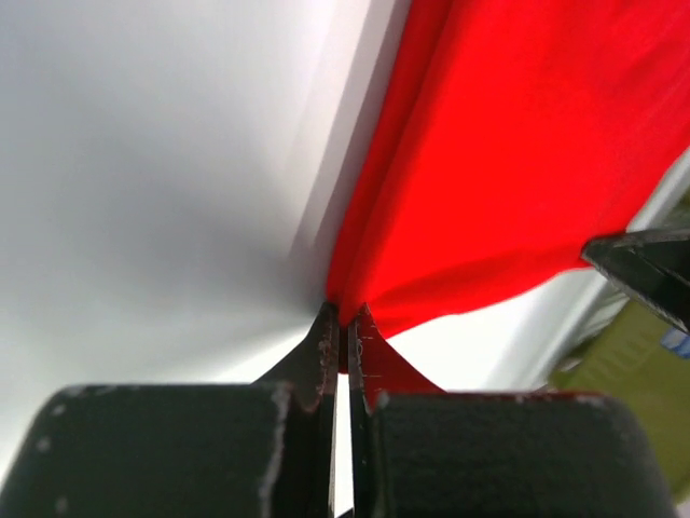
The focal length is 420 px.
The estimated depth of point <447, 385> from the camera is 29.3 cm.
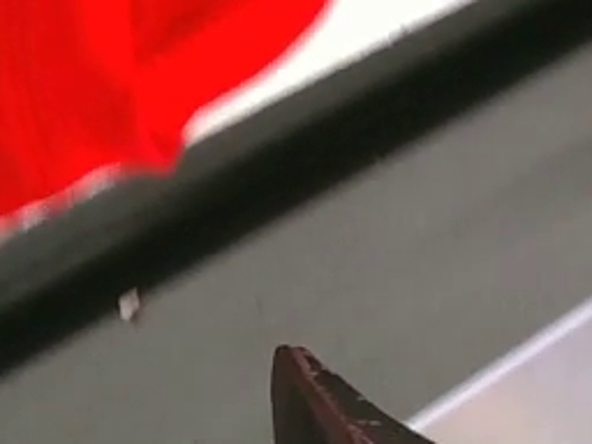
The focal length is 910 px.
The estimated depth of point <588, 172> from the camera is 30.3 cm.
